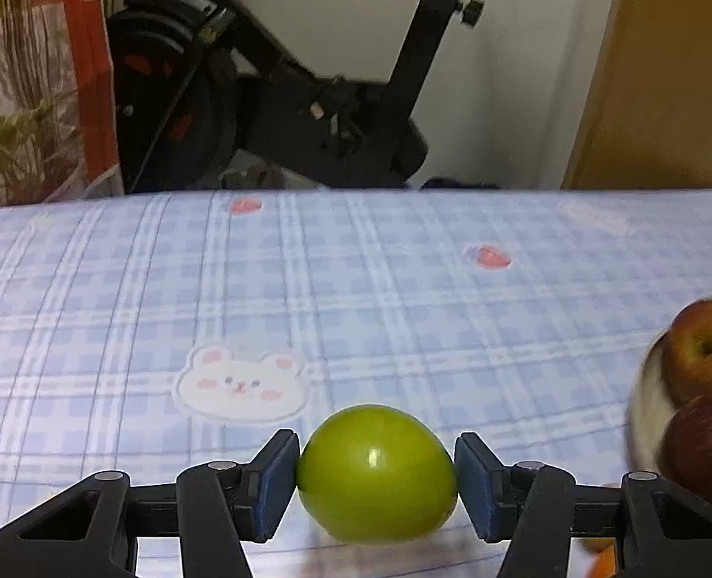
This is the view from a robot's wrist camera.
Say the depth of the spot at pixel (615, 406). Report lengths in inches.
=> 9.7 in
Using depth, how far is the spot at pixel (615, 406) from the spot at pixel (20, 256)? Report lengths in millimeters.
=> 389 mm
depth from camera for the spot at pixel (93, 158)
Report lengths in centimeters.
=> 93.4 cm
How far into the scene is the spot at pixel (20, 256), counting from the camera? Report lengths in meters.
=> 0.310 m
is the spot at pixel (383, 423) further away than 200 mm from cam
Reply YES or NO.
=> NO
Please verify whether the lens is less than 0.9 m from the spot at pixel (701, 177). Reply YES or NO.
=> YES
